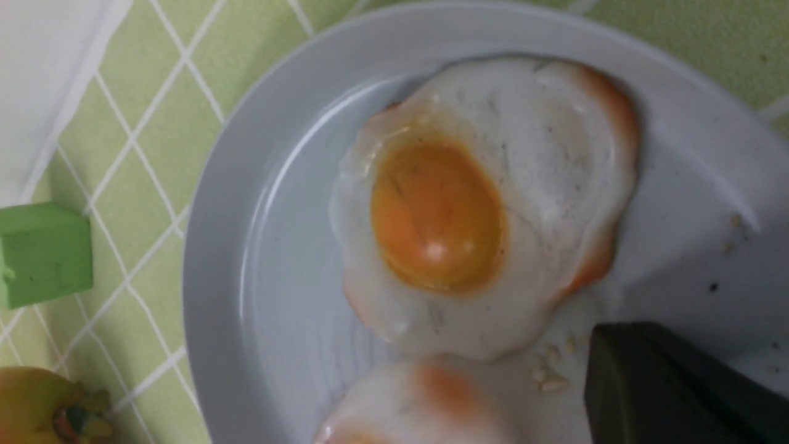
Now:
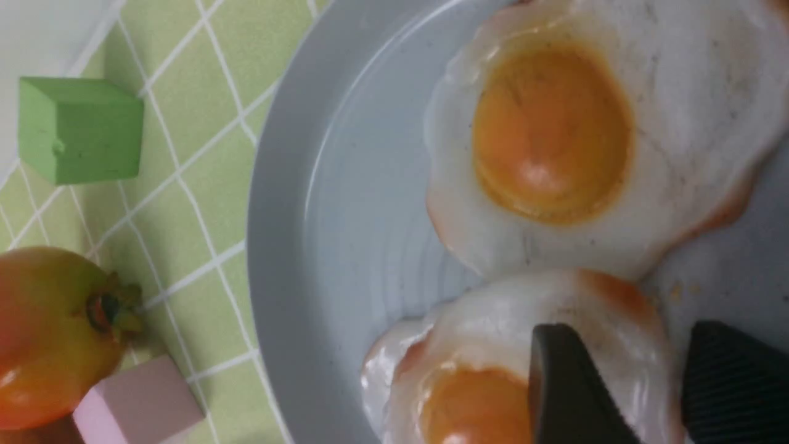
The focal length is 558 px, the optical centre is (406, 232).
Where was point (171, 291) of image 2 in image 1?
[136, 393]
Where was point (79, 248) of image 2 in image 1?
[47, 361]
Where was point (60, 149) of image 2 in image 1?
[11, 276]
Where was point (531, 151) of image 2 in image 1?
[420, 234]
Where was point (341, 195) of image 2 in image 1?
[272, 287]
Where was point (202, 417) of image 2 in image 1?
out of view
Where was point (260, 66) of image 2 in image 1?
[187, 175]
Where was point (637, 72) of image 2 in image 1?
[494, 157]
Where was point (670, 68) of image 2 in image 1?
[518, 152]
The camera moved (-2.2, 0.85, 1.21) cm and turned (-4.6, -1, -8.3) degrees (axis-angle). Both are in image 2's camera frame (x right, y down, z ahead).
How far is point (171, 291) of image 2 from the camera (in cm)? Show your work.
In image 1: (136, 393)
Lens distortion: small
Without the rotation = (136, 393) rotated by (4.6, 1, 8.3) degrees = (136, 306)
Disparity in x = 136 - 171 = -35 px
Pixels from centre = 136 - 406 = -270 px
Depth = (focal length * move right - pixels from centre * move ahead) / disparity = (558 * (-2.2) - (-270) * 1.21) / (-35) = (-1227.6 - (-326.7)) / (-35) = -900.9 / (-35) = 25.7 cm
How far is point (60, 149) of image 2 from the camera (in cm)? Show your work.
In image 1: (11, 276)
Lens distortion: small
Without the rotation = (11, 276) rotated by (4.6, 1, 8.3) degrees = (26, 175)
Disparity in x = 26 - 60 = -34 px
Pixels from centre = 26 - 406 = -380 px
Depth = (focal length * move right - pixels from centre * move ahead) / disparity = (558 * (-2.2) - (-380) * 1.21) / (-34) = (-1227.6 - (-459.8)) / (-34) = -767.8 / (-34) = 22.6 cm
